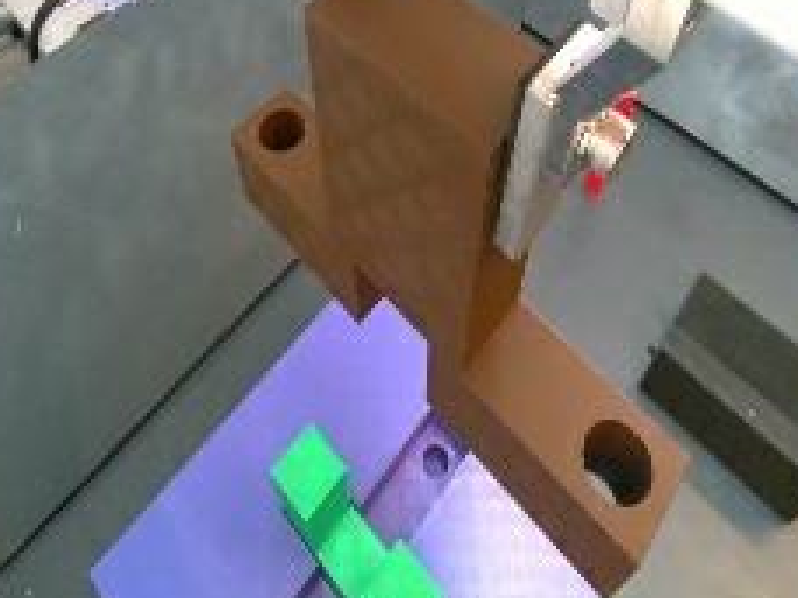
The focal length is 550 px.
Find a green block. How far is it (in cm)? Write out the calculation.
Pixel: (309, 477)
Opposite edges: (285, 451), (337, 521)
Span in the image = √((337 − 285)² + (521 − 451)²) = 87 px
True span ≈ 4.7 cm
Distance = focal length × true span ÷ span in the image = 550 × 4.7 ÷ 87 = 29.7 cm
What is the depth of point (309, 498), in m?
0.294
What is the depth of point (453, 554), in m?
0.332
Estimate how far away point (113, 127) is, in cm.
40.9
